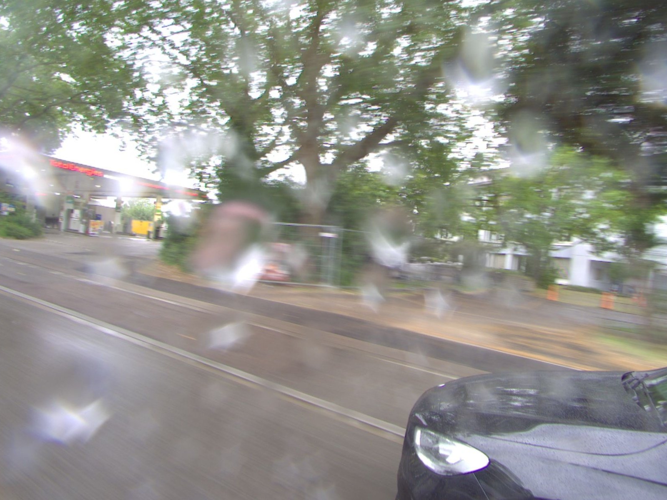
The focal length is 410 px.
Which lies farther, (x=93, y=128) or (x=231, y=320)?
(x=93, y=128)

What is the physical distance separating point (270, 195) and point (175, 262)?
5474mm

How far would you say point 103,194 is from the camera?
181ft

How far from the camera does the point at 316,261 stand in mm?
14242

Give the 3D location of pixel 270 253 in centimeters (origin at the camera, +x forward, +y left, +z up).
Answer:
(1469, 222, -12)

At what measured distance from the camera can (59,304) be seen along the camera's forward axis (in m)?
7.81

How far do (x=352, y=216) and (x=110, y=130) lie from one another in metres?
22.1

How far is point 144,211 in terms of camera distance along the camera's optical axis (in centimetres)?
7567

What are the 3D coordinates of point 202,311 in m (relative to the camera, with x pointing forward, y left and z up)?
(8.45, 2.68, -1.20)

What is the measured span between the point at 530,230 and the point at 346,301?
14.4 m

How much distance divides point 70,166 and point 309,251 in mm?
29853

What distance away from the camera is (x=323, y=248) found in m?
14.9

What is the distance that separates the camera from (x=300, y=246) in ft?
46.3

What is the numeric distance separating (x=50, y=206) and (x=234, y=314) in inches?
1742

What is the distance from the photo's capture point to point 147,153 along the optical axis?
107 ft

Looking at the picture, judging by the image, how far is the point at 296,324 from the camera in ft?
26.1

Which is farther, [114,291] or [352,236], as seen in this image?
[352,236]

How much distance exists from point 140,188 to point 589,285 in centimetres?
4440

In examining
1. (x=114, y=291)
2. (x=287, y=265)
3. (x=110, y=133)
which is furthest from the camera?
(x=110, y=133)

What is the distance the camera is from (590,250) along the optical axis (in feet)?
122

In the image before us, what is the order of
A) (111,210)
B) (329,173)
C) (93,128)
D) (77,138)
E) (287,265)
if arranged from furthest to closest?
1. (111,210)
2. (77,138)
3. (93,128)
4. (329,173)
5. (287,265)

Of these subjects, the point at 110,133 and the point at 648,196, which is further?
the point at 110,133

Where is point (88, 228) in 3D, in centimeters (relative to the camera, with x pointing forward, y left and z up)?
(3578, 2100, 175)
